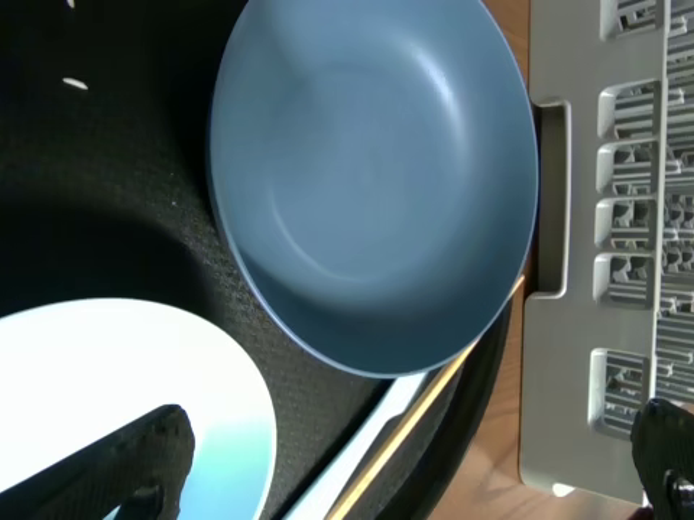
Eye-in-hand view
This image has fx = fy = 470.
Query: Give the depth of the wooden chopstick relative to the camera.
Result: Approximately 264 mm.
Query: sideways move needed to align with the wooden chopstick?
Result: Maybe 24 mm to the left.
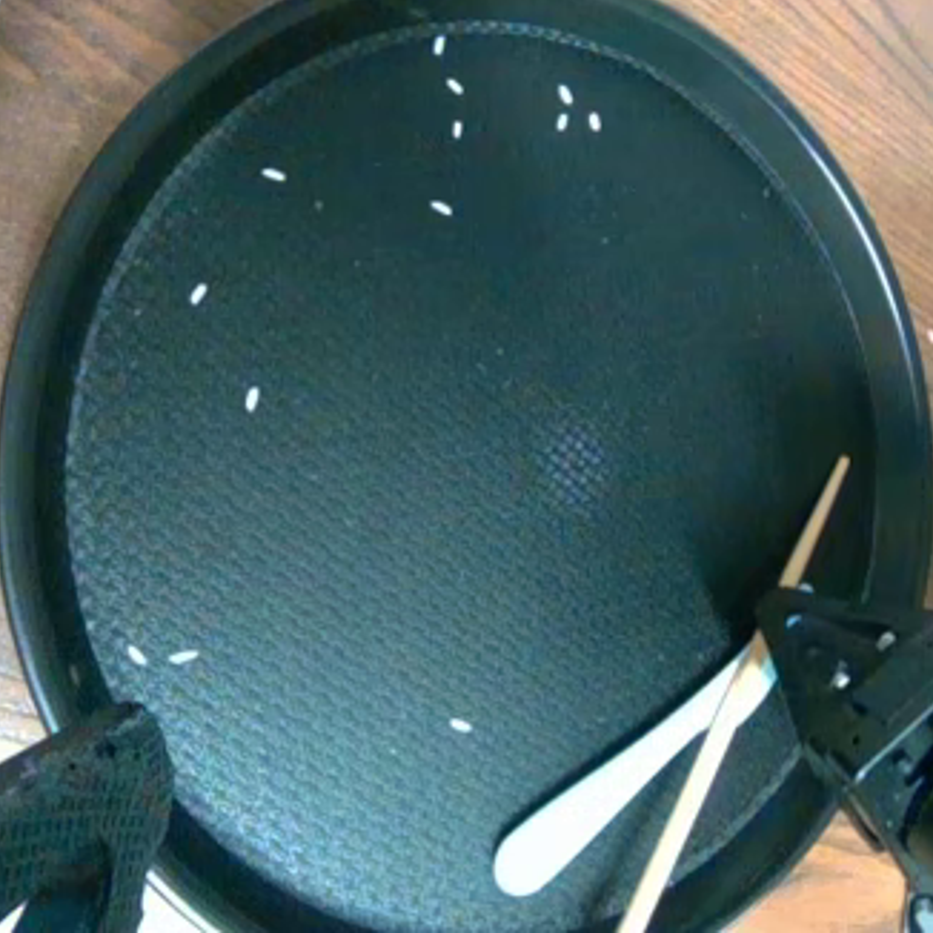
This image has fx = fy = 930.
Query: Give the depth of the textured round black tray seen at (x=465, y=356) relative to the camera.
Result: Approximately 322 mm.
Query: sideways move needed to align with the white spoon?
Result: Maybe 15 mm to the left.
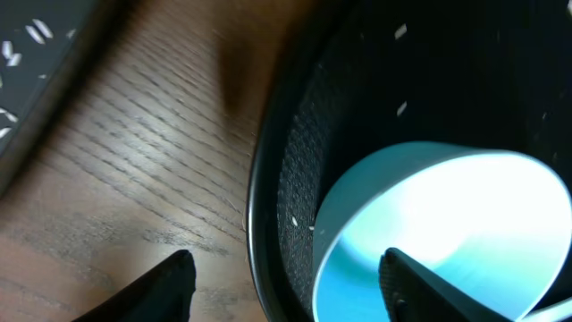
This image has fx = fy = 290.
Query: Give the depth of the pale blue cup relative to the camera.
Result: Approximately 145 mm.
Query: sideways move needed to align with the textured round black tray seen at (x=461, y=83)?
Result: Maybe 86 mm to the right.
